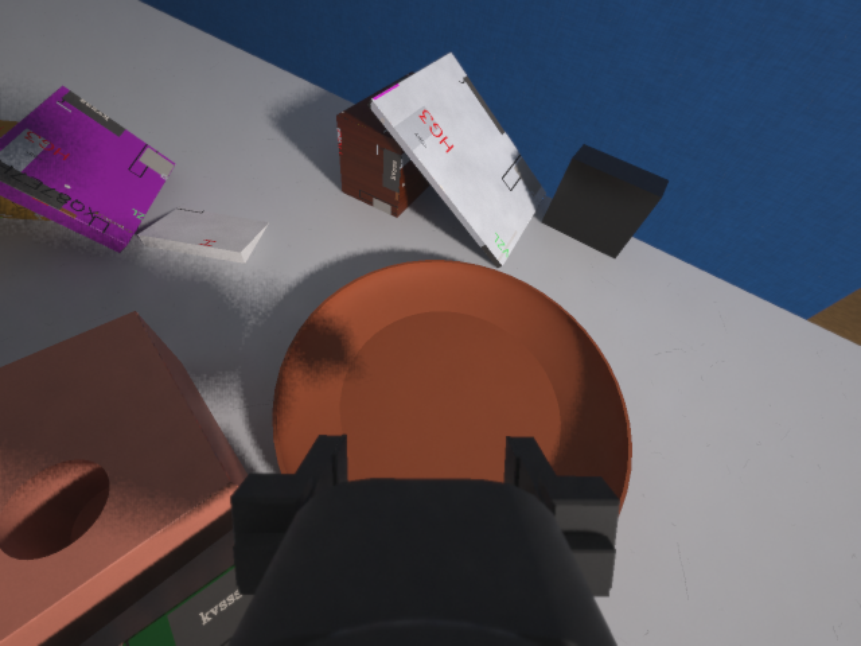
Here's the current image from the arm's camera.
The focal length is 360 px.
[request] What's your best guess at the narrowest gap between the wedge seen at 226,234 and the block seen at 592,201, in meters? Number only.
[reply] 0.256
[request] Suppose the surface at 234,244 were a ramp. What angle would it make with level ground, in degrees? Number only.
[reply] 12
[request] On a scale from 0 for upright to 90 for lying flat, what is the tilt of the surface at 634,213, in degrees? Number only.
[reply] 0
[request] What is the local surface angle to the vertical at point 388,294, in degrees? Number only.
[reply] 62
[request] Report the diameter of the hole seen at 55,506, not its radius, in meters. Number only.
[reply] 0.033
